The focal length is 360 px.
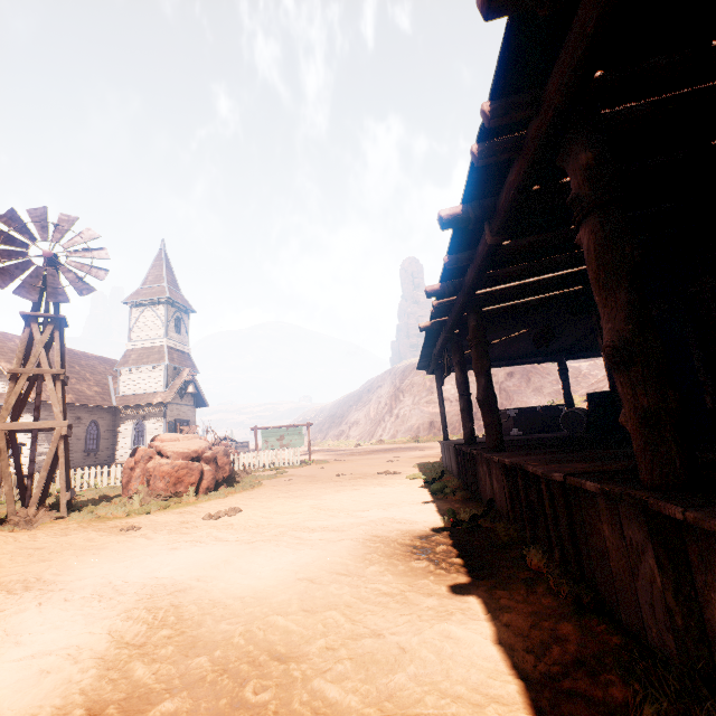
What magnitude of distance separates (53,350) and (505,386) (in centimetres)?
4363

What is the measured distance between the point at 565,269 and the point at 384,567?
5.53 m

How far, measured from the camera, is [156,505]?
9180 millimetres

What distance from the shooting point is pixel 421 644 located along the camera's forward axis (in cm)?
243

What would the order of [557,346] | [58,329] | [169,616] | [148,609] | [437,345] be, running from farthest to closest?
[557,346]
[58,329]
[437,345]
[148,609]
[169,616]

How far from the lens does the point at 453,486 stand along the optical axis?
27.1ft

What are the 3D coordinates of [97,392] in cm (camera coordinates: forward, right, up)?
(2647, -1923, -252)

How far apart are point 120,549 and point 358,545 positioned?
153 inches

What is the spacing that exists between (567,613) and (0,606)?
18.2 ft

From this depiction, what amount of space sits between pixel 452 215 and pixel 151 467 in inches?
445

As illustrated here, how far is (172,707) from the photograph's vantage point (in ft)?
6.80

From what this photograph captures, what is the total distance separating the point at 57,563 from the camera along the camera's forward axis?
5156mm

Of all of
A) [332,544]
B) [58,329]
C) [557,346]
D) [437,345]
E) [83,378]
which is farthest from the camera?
[83,378]

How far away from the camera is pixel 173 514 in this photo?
27.3ft

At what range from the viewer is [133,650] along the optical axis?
270cm

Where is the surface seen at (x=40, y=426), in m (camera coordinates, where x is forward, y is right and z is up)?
(9.01, -7.98, -1.73)

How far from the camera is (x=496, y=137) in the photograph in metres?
2.87

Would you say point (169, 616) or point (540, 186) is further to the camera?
point (540, 186)

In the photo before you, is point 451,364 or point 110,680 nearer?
point 110,680

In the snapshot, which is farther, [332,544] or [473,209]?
[332,544]

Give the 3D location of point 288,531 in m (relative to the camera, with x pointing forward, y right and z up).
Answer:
(5.75, -1.12, -2.79)

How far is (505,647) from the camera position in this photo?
233cm

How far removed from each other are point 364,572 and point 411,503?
133 inches
